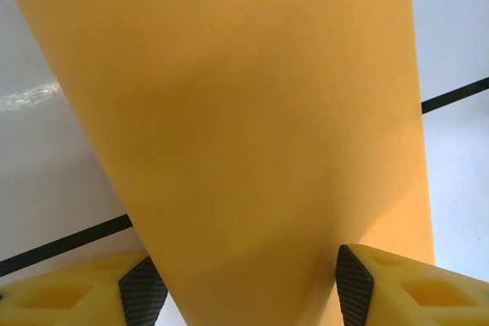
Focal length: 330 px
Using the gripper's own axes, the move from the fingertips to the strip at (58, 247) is 5 centimeters left, 1 centimeter up and 1 centimeter back.
